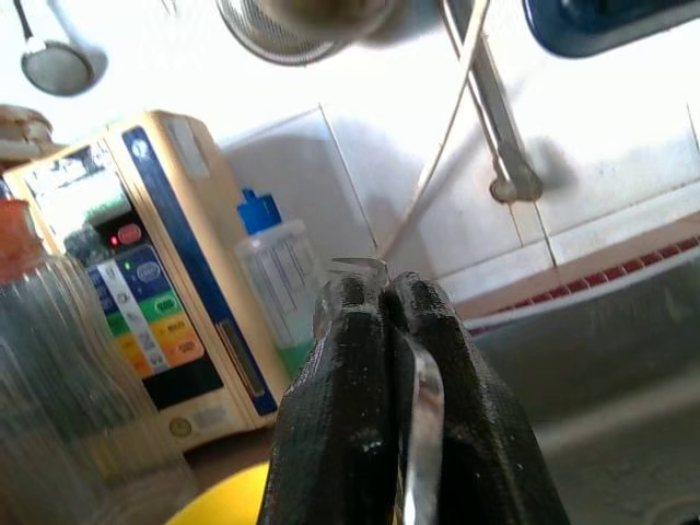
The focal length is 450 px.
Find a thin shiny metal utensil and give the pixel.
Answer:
(421, 421)

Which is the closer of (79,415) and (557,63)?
(79,415)

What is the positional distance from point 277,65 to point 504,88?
260 mm

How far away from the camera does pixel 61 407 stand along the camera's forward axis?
10.40 inches

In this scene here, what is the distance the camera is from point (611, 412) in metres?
0.453

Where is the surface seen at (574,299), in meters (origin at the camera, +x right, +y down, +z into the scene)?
(0.223, 0.038, 0.438)

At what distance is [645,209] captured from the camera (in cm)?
51.2

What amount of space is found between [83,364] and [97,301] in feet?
0.154

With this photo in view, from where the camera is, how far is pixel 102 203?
0.337 metres

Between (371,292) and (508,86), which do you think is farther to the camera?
(508,86)

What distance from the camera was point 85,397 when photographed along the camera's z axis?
0.273m

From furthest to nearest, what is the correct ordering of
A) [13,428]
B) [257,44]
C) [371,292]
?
[257,44] > [13,428] > [371,292]

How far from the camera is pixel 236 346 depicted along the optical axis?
356mm

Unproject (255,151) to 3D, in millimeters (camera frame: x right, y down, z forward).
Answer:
(-115, -129, 512)

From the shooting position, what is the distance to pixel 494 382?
6.7cm

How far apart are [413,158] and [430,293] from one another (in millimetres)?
444

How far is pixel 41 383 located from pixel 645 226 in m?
0.603

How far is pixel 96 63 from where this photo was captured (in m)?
0.503
